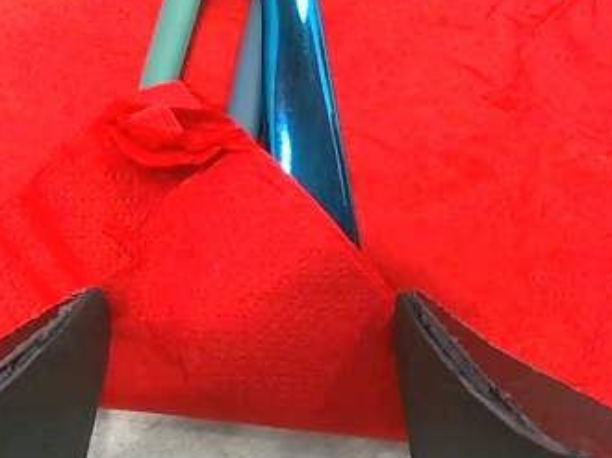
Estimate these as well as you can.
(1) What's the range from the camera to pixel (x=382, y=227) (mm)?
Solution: 164
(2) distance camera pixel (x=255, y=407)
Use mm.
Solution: 150
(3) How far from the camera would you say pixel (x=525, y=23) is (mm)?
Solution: 177
